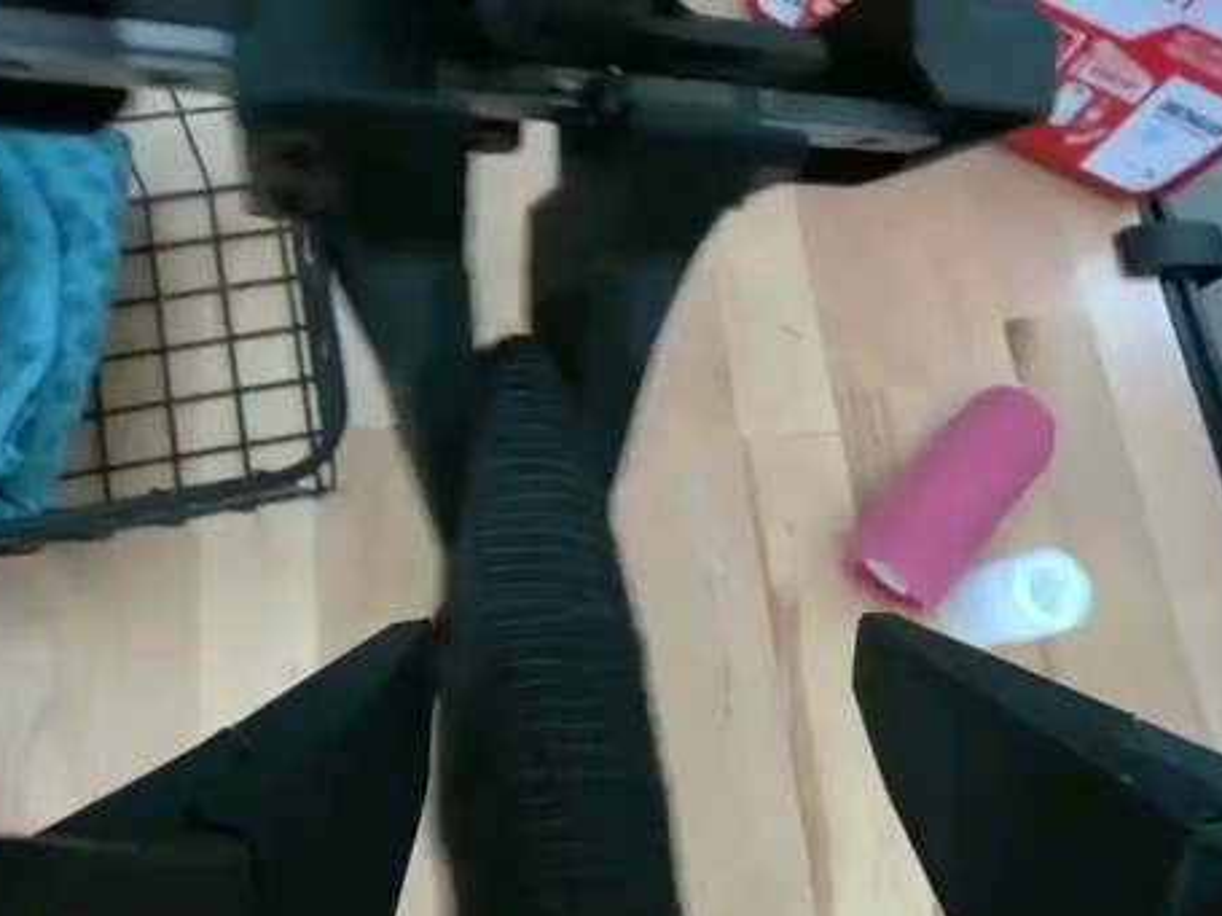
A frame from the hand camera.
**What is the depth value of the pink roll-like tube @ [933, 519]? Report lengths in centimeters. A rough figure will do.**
35

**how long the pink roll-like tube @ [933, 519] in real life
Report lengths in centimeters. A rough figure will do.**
11

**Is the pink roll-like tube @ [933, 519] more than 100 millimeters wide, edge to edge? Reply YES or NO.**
NO.

